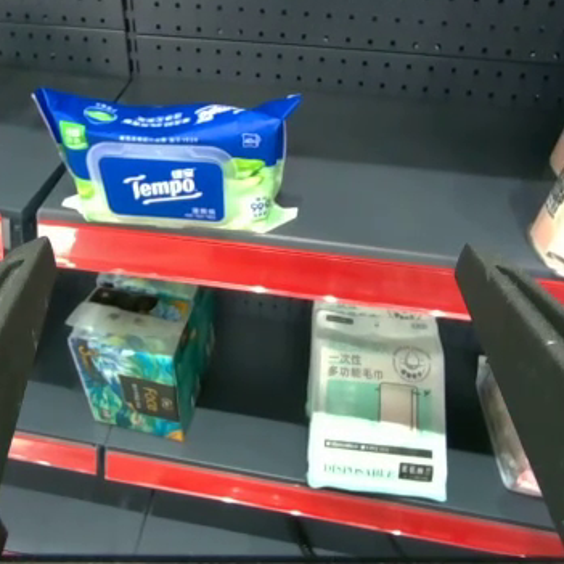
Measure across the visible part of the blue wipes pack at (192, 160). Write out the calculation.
Physical span: about 16.5 cm
Edges: (63, 158), (283, 163)
Span in pixels = sqrt((283 - 63)^2 + (163 - 158)^2) = 220 px
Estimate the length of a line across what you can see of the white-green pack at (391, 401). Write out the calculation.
Physical span: about 17.5 cm
Edges: (307, 401), (444, 401)
Span in pixels = 444 - 307 = 137 px
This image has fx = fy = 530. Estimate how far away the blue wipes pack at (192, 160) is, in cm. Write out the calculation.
Distance from the camera = focal length * physical span / span in pixels = 530 * 16.5 / 220 = 39.8 cm
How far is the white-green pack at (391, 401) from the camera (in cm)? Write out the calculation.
Distance from the camera = focal length * physical span / span in pixels = 530 * 17.5 / 137 = 67.7 cm
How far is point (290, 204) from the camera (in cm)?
46.0
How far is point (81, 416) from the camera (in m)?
0.736
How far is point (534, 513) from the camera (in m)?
0.668
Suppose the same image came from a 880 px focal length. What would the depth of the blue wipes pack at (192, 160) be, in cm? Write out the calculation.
Distance from the camera = focal length * physical span / span in pixels = 880 * 16.5 / 220 = 66.0 cm
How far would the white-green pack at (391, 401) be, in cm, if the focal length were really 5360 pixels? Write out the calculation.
Distance from the camera = focal length * physical span / span in pixels = 5360 * 17.5 / 137 = 684.7 cm
